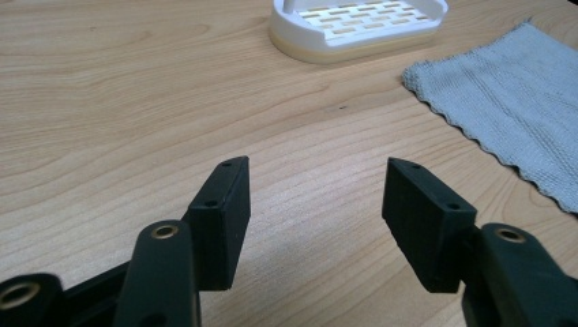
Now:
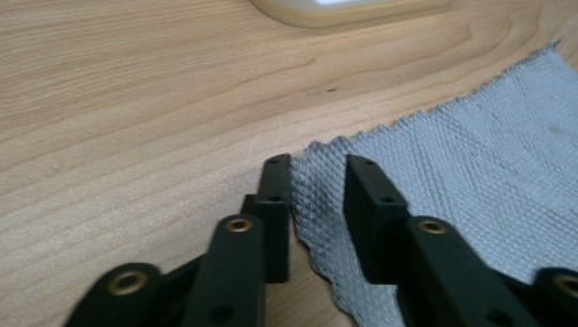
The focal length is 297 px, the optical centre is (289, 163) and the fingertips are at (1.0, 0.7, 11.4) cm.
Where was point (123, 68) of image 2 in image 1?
[190, 97]
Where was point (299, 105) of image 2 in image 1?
[319, 119]
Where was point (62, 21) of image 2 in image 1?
[145, 68]
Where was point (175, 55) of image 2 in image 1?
[225, 87]
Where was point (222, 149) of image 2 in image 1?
[266, 149]
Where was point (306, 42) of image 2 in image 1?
[320, 74]
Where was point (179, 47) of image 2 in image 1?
[227, 81]
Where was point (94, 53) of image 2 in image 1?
[169, 88]
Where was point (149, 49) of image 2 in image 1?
[207, 84]
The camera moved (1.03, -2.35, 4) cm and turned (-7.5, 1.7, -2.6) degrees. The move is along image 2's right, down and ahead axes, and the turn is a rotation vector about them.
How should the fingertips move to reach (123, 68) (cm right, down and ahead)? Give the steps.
Same point in image 1: (190, 97)
Lens distortion: small
Without the rotation = (190, 97) rotated by (7.5, -1.7, 2.6) degrees = (180, 49)
Parallax in x = 180 − 123 = 57 px
Pixels from centre = 180 − 289 = -109 px
Depth = (focal length × move right − pixels from centre × move ahead) / parallax = (297 × 1.03 − (-109) × 4) / 57 = (305.91 − (-436)) / 57 = 741.91 / 57 = 13.0 cm
Right of the camera = (x − centre x) × depth / focal length = (123 − 289) × 13.0 / 297 = -7.3 cm
Down from the camera = (y − centre y) × depth / focal length = (68 − 163) × 13.0 / 297 = -4.2 cm
Offset = (right, down, depth) − fingertips = (-7.3, -4.2, 13.0) − (1.0, 0.7, 11.4) = (-8.3, -4.9, 1.6) cm
Would closing now pinch that exact spot? no
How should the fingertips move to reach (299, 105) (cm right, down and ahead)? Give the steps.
Same point in image 1: (319, 119)
Lens distortion: small
Without the rotation = (319, 119) rotated by (7.5, -1.7, 2.6) degrees = (314, 80)
Parallax in y = 80 − 105 = -25 px
Pixels from centre = 80 − 163 = -83 px
Depth = (focal length × move down − pixels from centre × move ahead) / parallax = (297 × (-2.35) − (-83) × 4) / (-25) = (-697.95 − (-332)) / (-25) = -365.95 / (-25) = 14.6 cm
Right of the camera = (x − centre x) × depth / focal length = (299 − 289) × 14.6 / 297 = 0.5 cm
Down from the camera = (y − centre y) × depth / focal length = (105 − 163) × 14.6 / 297 = -2.9 cm
Offset = (right, down, depth) − fingertips = (0.5, -2.9, 14.6) − (1.0, 0.7, 11.4) = (-0.5, -3.6, 3.2) cm
Would closing now pinch that exact spot? no
